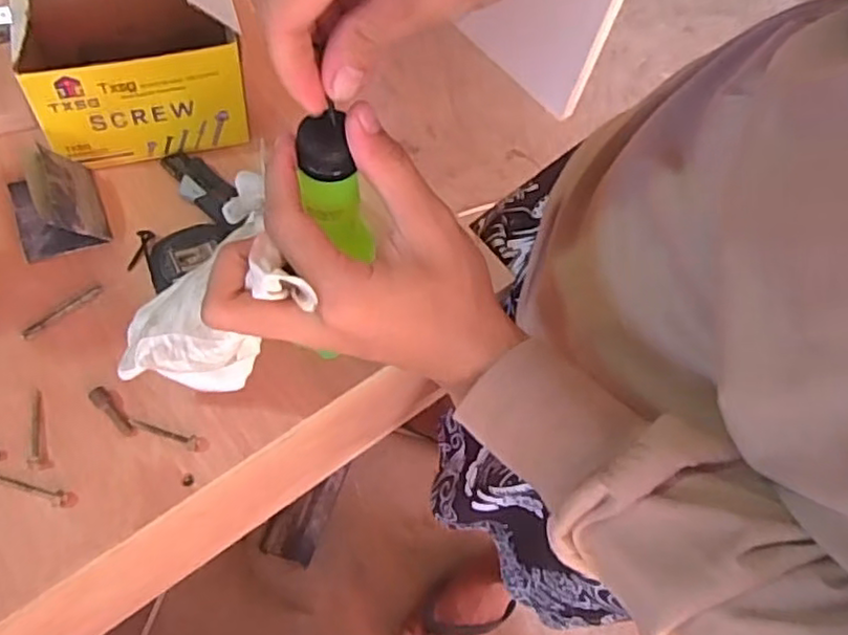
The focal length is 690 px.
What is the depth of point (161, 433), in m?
0.443
